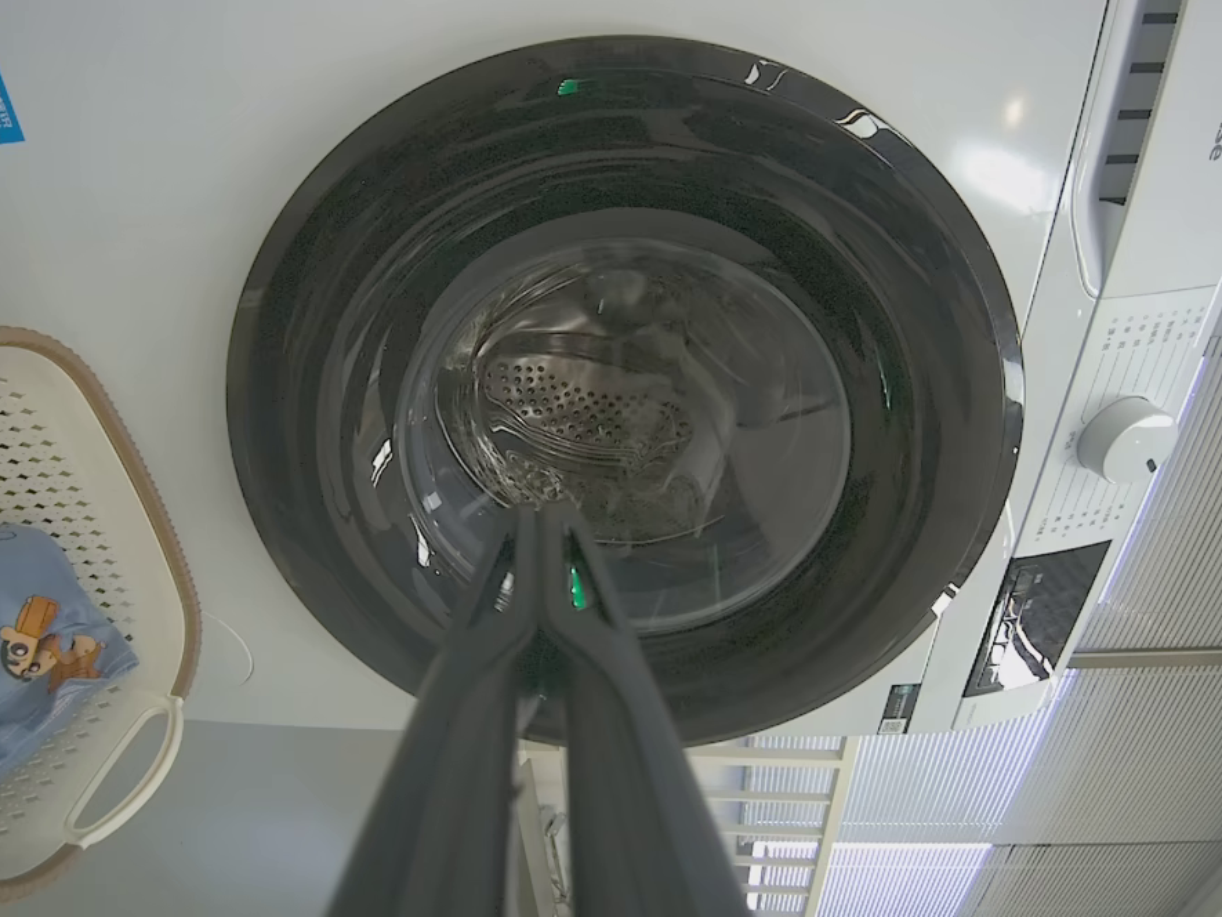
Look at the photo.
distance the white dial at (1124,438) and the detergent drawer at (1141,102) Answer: 190 millimetres or so.
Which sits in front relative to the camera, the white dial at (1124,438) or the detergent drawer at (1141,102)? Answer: Looks like the detergent drawer.
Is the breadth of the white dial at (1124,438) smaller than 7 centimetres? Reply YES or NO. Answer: YES
